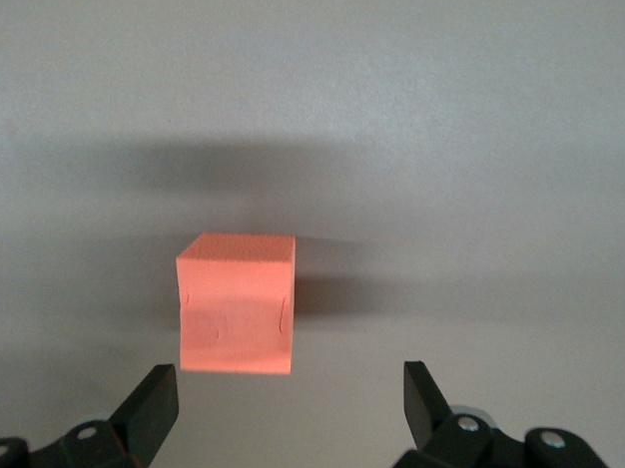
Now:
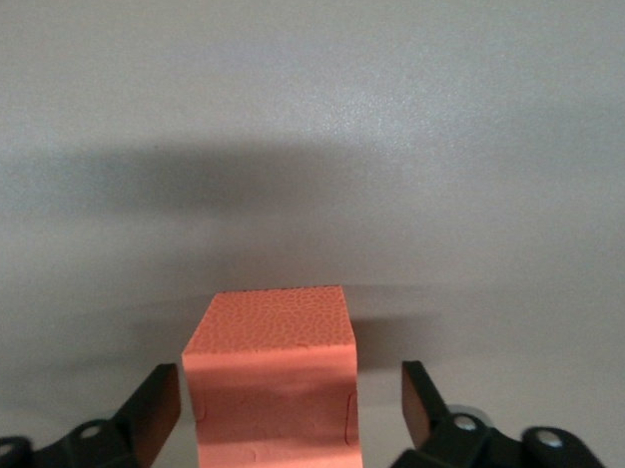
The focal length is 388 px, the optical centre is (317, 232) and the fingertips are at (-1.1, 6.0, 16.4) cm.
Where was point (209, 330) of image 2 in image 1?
[195, 249]
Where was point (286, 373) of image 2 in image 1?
[244, 278]
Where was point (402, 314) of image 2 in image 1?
[361, 277]
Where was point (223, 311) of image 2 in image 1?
[206, 241]
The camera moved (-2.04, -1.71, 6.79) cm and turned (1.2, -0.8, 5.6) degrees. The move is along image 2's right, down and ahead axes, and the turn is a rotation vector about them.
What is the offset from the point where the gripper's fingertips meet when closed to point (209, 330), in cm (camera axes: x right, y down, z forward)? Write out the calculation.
In image 1: (195, 249)
Lens distortion: small
Without the rotation = (195, 249) rotated by (-1.2, 0.8, -5.6) degrees = (203, 269)
Shift in y = 269 - 330 = -61 px
Pixels from centre = 269 - 232 = 37 px
Depth = (focal length * move down - pixels from centre * move ahead) / shift = (388 * (-1.71) - 37 * 6.79) / (-61) = (-663.48 - 251.23) / (-61) = -914.71 / (-61) = 15.0 cm
Right of the camera = (x - centre x) * depth / focal length = (209 - 317) * 15.0 / 388 = -4.2 cm
Down from the camera = (y - centre y) * depth / focal length = (330 - 232) * 15.0 / 388 = 3.8 cm
Offset = (right, down, depth) - fingertips = (-4.2, 3.8, 15.0) - (-1.1, 6.0, 16.4) = (-3.1, -2.2, -1.4) cm
Between the fingers? no
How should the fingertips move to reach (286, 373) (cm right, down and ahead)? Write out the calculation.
In image 1: (244, 278)
Lens distortion: small
Without the rotation = (244, 278) rotated by (-1.2, 0.8, -5.6) degrees = (255, 293)
Shift in y = 293 - 373 = -80 px
Pixels from centre = 293 - 232 = 61 px
Depth = (focal length * move down - pixels from centre * move ahead) / shift = (388 * (-1.71) - 61 * 6.79) / (-80) = (-663.48 - 414.19) / (-80) = -1077.67 / (-80) = 13.5 cm
Right of the camera = (x - centre x) * depth / focal length = (286 - 317) * 13.5 / 388 = -1.1 cm
Down from the camera = (y - centre y) * depth / focal length = (373 - 232) * 13.5 / 388 = 4.9 cm
Offset = (right, down, depth) - fingertips = (-1.1, 4.9, 13.5) - (-1.1, 6.0, 16.4) = (0.0, -1.1, -2.9) cm
Between the fingers? maybe
